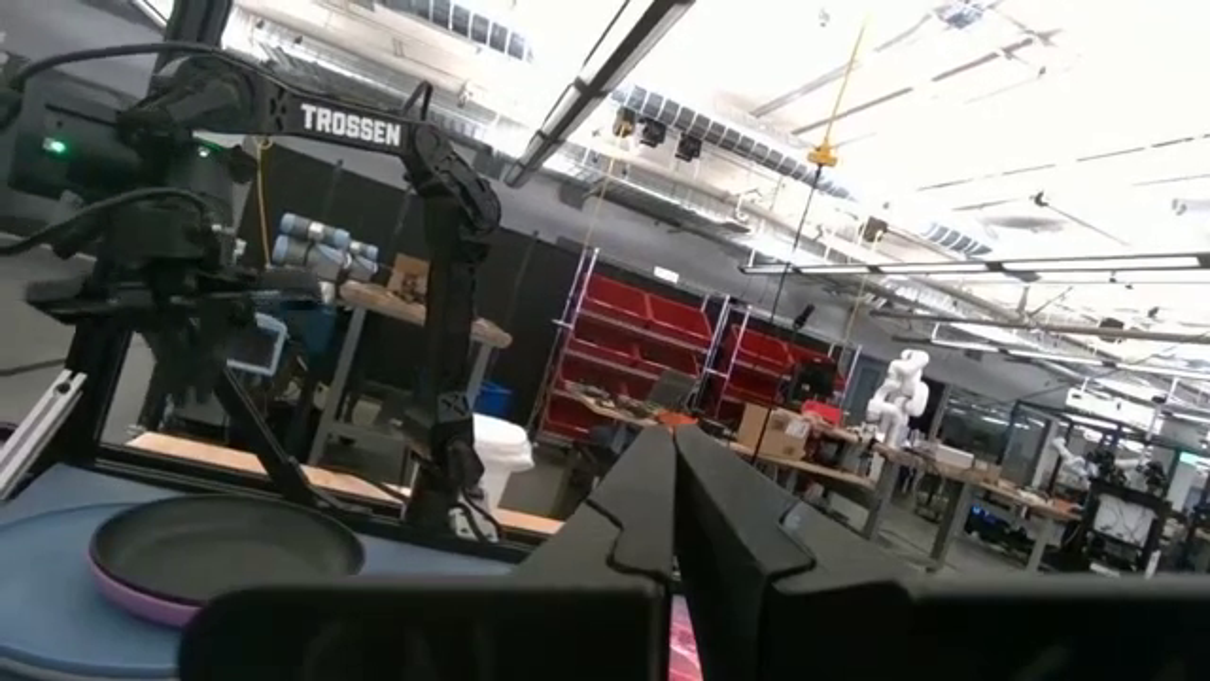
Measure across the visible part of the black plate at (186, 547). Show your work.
Real size ≈ 18.2 cm
Opposite edges: (99, 568), (336, 521)
Apparent size = √((336 - 99)² + (568 - 521)²) = 242 px
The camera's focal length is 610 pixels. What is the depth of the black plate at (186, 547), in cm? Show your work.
Distance from the camera = focal length · real size / apparent size = 610 · 18.2 / 242 = 45.9 cm
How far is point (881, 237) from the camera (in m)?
4.66
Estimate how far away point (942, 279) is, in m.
4.71
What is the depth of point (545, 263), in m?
4.00
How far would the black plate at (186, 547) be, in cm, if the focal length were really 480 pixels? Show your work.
Distance from the camera = focal length · real size / apparent size = 480 · 18.2 / 242 = 36.1 cm
